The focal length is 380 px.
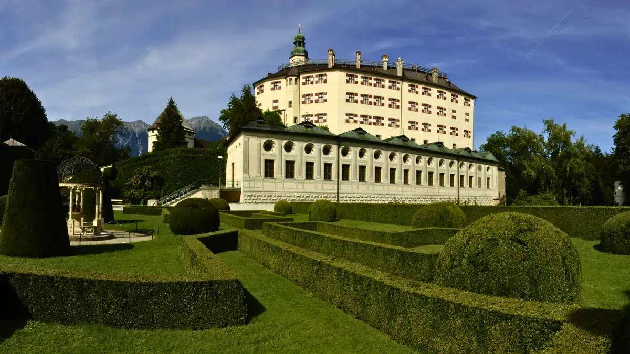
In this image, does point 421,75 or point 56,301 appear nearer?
point 56,301

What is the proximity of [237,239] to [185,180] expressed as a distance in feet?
101

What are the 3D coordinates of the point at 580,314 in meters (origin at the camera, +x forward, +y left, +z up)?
(4.14, -2.86, -1.49)

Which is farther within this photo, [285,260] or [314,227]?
[314,227]

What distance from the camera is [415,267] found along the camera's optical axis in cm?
921

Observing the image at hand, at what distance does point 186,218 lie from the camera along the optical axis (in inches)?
669

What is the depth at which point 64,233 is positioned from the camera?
1141 cm

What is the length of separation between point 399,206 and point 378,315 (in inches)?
804

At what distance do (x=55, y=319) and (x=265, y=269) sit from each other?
5971mm

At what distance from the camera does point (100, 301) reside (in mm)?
6062

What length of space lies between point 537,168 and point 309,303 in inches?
1856

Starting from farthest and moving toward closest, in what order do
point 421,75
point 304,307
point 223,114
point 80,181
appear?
point 421,75
point 223,114
point 80,181
point 304,307

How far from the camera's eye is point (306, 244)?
46.0 feet

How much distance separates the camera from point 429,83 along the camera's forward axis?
206 ft

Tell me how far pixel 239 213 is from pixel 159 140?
31.3 m

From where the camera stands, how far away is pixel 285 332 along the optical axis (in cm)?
617

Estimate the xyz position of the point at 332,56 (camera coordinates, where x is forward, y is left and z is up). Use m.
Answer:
(59.34, -2.72, 18.70)

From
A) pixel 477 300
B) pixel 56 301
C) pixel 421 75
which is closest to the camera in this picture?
pixel 477 300

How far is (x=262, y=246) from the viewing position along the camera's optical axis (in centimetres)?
1224

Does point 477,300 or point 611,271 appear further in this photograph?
point 611,271

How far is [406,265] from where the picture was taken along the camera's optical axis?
9453mm

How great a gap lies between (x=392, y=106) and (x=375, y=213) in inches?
1385

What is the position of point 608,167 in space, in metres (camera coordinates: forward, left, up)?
(52.44, -40.12, 1.36)
